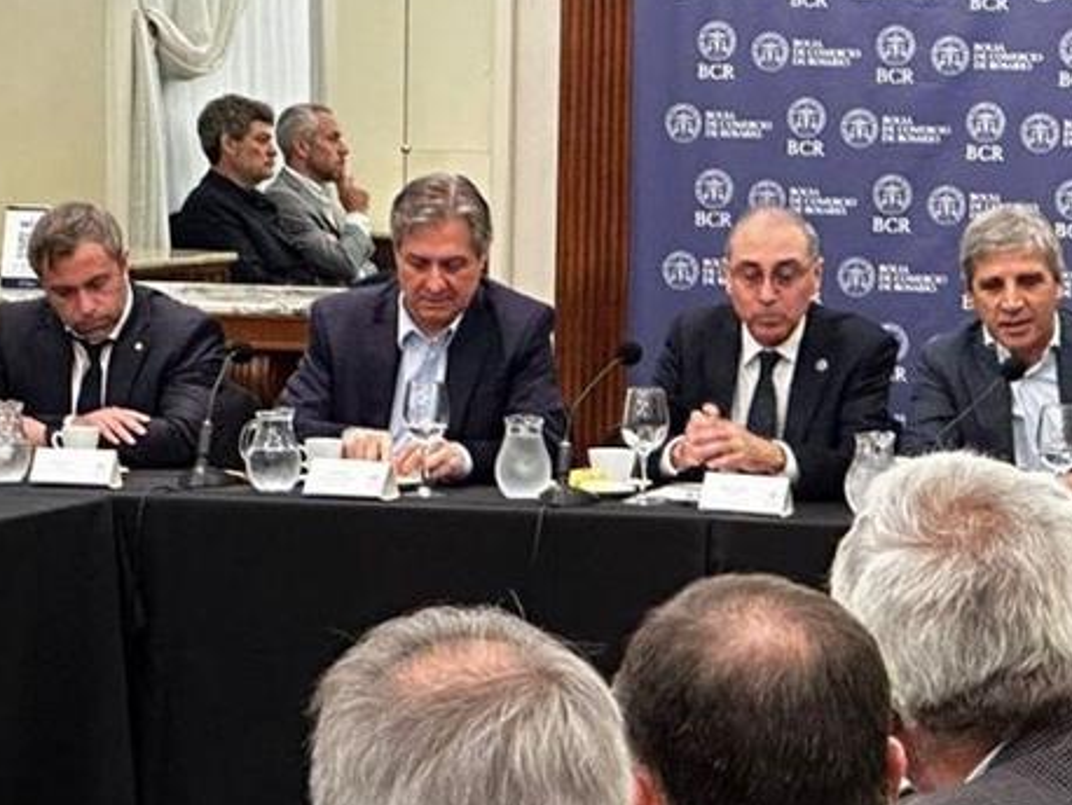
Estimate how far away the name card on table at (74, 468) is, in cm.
685.2
